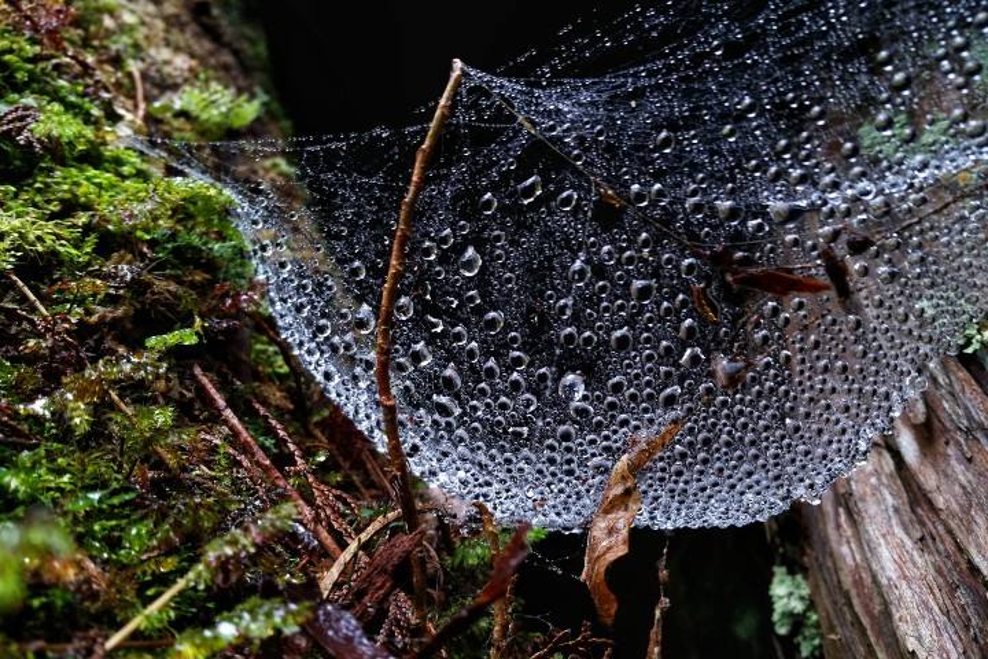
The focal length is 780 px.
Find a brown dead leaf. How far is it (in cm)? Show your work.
Location: (618, 521)
Edge pixels: (597, 614), (675, 422)
Span in pixels = sqrt((675 - 597)^2 + (614 - 422)^2) = 207 px
Physical span: about 5.2 cm
Depth = focal length * physical span / span in pixels = 780 * 5.2 / 207 = 19.6 cm
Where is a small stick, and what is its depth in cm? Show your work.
Location: (389, 315)
Edge pixels: (421, 619), (454, 59)
Span in pixels = sqrt((454 - 421)^2 + (619 - 59)^2) = 561 px
Physical span: about 12.0 cm
Depth = focal length * physical span / span in pixels = 780 * 12.0 / 561 = 16.7 cm
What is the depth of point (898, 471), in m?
0.230
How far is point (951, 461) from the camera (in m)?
0.209
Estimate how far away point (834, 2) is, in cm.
20.5
